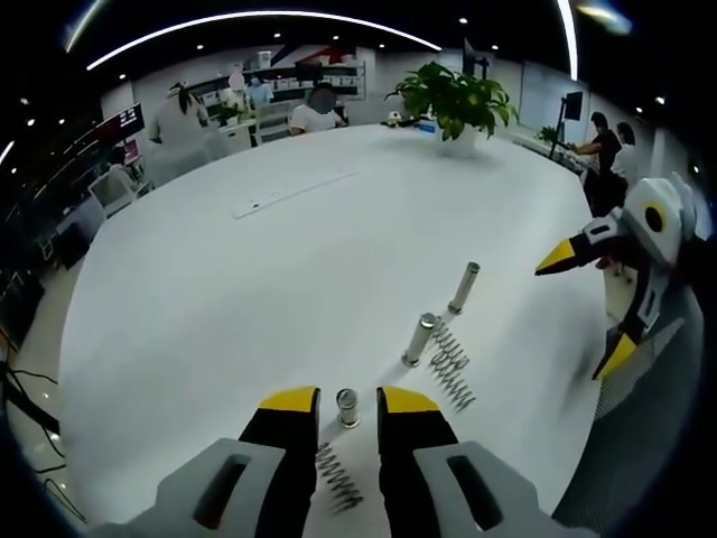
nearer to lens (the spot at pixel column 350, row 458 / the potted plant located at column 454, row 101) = The spot at pixel column 350, row 458.
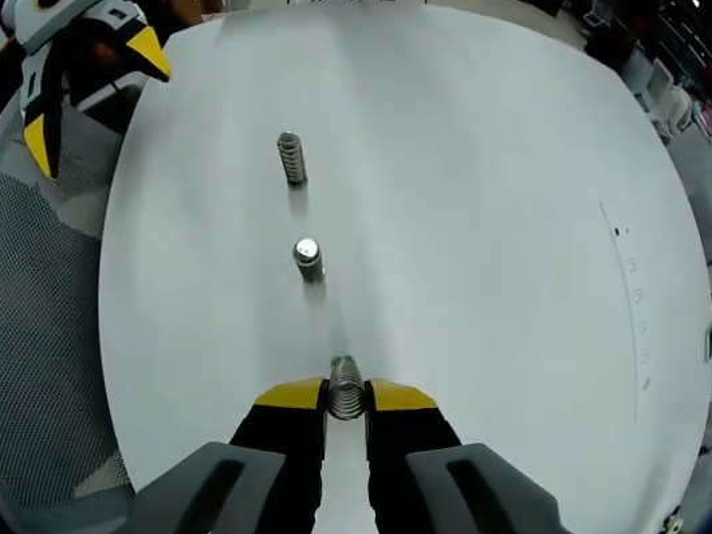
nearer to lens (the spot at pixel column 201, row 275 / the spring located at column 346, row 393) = The spring located at column 346, row 393.
